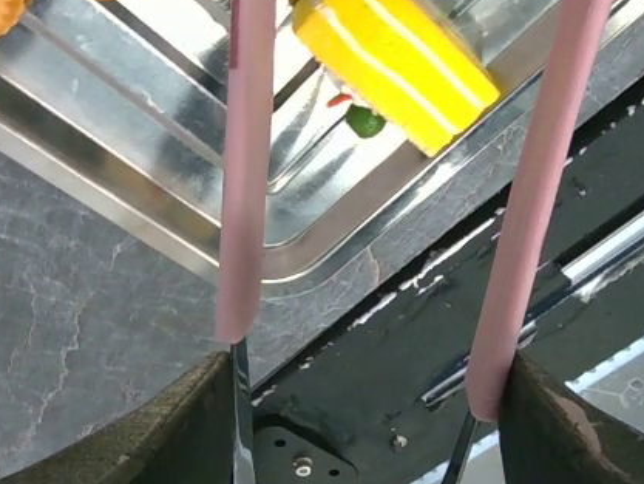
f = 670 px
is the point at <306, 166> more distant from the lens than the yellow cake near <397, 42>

yes

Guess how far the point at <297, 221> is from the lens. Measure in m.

about 0.280m

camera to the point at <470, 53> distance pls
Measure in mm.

about 229mm

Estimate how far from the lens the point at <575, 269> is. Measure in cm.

about 30.1cm

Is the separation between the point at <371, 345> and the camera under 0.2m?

no

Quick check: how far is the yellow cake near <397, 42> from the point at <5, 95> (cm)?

about 13.7cm

